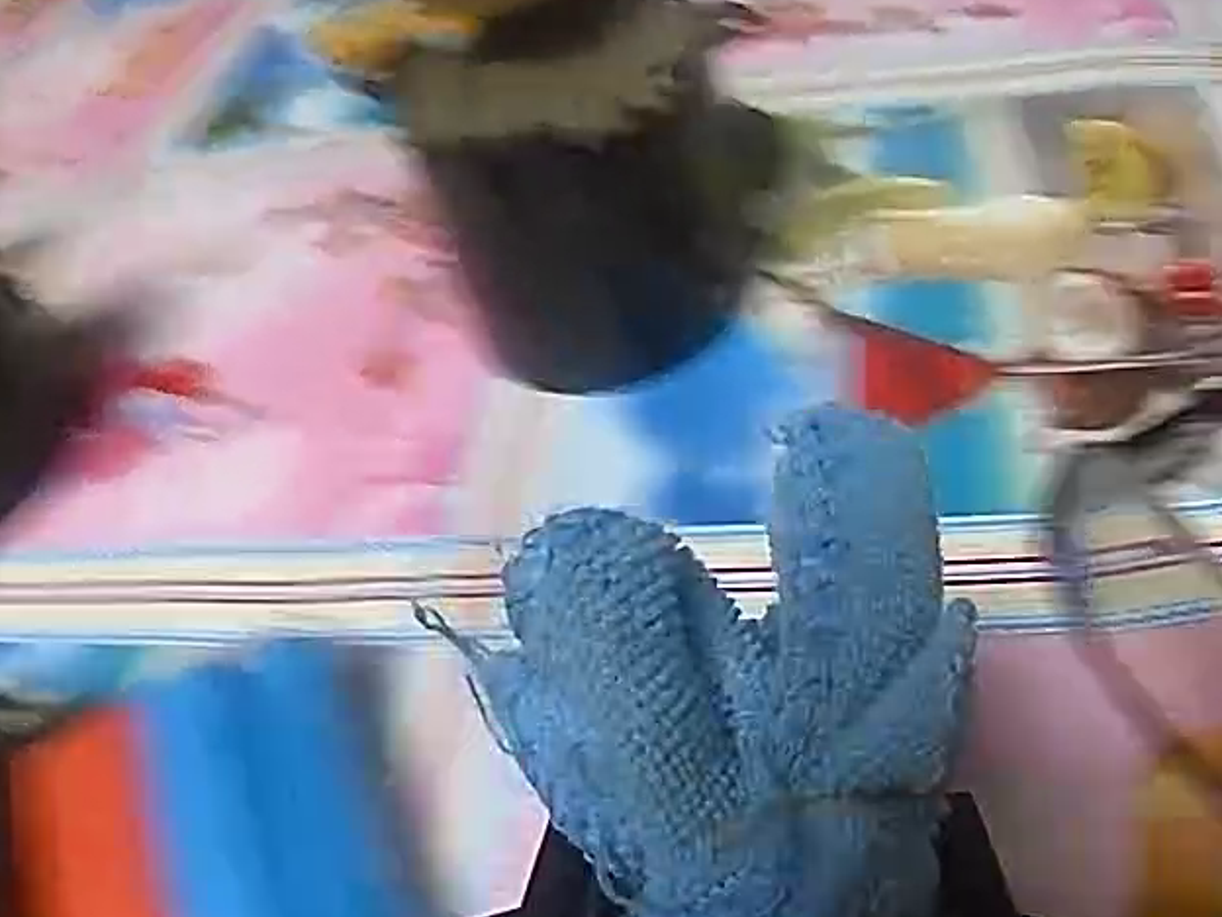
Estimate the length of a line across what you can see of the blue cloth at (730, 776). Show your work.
True size ≈ 3.5 cm
Edge pixels: (573, 840), (965, 682)
Size in the image = √((965 - 573)² + (840 - 682)²) = 423 px
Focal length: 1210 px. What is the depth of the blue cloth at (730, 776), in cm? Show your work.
Depth = focal length × true size / size in the image = 1210 × 3.5 / 423 = 10.0 cm
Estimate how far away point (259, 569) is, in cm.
20.5
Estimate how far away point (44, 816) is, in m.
0.155
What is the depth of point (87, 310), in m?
0.273
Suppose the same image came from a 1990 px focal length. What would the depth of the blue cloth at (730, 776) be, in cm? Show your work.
Depth = focal length × true size / size in the image = 1990 × 3.5 / 423 = 16.5 cm
